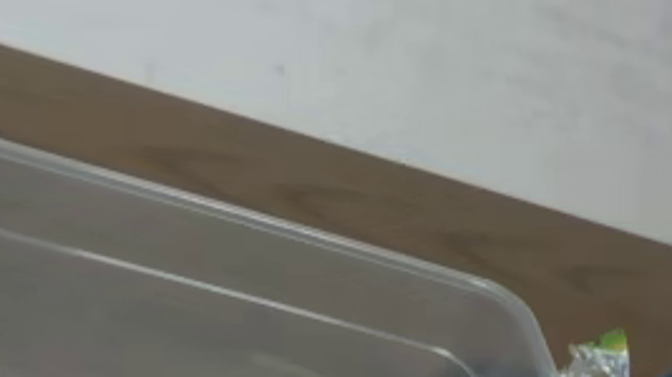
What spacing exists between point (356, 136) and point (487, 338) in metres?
0.340

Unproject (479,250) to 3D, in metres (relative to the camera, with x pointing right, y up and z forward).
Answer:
(0.096, -0.042, 0.547)

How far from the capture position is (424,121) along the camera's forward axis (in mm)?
618

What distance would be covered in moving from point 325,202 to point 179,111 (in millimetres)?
129

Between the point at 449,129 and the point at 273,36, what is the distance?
0.147 meters

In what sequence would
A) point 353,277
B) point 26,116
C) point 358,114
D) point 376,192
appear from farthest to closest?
point 358,114
point 376,192
point 26,116
point 353,277

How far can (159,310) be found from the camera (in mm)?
300

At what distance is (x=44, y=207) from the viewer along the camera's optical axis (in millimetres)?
281

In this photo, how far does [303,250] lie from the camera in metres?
0.292

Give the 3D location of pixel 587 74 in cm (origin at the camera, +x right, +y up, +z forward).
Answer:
(18.2, 8.2, 60.5)

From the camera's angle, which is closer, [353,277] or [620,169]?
[353,277]

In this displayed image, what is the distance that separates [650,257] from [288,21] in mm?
330

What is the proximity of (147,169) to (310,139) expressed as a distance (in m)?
0.153

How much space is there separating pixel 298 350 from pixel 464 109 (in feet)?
1.131

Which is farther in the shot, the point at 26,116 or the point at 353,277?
the point at 26,116

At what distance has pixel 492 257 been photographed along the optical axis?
547 mm

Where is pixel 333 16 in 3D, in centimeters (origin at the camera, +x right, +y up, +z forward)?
(-0.2, 11.7, 58.0)

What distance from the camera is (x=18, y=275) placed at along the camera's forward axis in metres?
0.291

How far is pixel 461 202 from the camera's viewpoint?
608 millimetres

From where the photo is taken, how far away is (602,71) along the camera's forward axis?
605mm

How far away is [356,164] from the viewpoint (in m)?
0.600

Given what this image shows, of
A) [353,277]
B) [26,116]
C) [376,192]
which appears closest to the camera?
[353,277]
